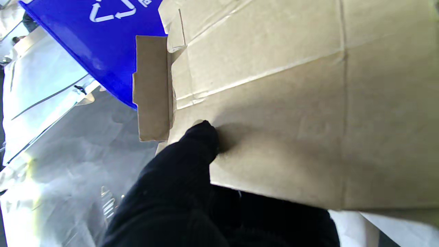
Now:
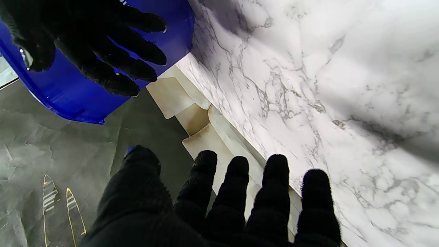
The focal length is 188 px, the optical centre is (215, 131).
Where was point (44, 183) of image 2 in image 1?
[102, 194]
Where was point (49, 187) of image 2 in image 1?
[106, 196]
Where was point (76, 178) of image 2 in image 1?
[129, 185]
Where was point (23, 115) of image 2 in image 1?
[77, 139]
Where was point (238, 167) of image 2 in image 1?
moved
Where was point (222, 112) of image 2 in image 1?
hidden
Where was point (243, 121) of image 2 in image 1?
hidden
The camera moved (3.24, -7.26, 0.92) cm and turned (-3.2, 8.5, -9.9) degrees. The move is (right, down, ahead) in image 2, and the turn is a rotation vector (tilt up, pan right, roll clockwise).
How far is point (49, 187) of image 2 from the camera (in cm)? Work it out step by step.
In image 1: (106, 196)
Lens distortion: small
With the camera's turn undone = (106, 196) rotated by (3.2, -8.5, 9.9) degrees = (57, 167)
Shift in y = 167 - 187 = -20 px
Pixels from centre = 167 - 131 = 36 px
Depth = (focal length * move down - pixels from centre * move ahead) / shift = (188 * (-7.26) - 36 * 0.92) / (-20) = (-1364.88 - 33.12) / (-20) = -1398 / (-20) = 69.9 cm
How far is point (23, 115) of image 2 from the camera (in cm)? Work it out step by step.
In image 1: (77, 139)
Lens distortion: small
With the camera's turn undone = (77, 139) rotated by (3.2, -8.5, 9.9) degrees = (30, 99)
Shift in y = 99 - 115 = -16 px
Pixels from centre = 99 - 131 = -32 px
Depth = (focal length * move down - pixels from centre * move ahead) / shift = (188 * (-7.26) - (-32) * 0.92) / (-16) = (-1364.88 - (-29.44)) / (-16) = -1335.44 / (-16) = 83.5 cm
